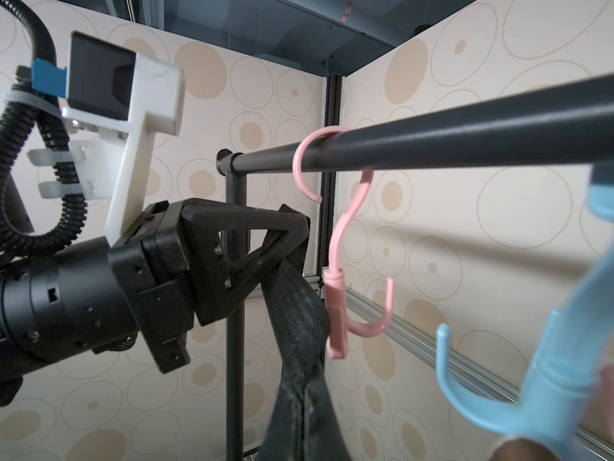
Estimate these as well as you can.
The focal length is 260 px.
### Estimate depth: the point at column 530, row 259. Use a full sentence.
From the viewpoint of this photo, the point at column 530, row 259 is 33.4 centimeters away.

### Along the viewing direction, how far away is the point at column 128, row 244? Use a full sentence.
The z-distance from the camera to the point at column 128, row 244 is 11.0 centimeters.

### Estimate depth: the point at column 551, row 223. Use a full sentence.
The z-distance from the camera to the point at column 551, row 223 is 31.5 centimeters.

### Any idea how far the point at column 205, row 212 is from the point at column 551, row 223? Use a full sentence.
The real-world distance between the point at column 205, row 212 and the point at column 551, row 223 is approximately 39.1 centimeters.

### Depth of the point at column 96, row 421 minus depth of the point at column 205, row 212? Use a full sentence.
The distance from the camera to the point at column 96, row 421 minus the distance to the point at column 205, row 212 comes out to 40.7 centimeters.

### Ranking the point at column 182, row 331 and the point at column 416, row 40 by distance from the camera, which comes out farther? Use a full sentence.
Of the point at column 182, row 331 and the point at column 416, row 40, the more remote from the camera is the point at column 416, row 40.

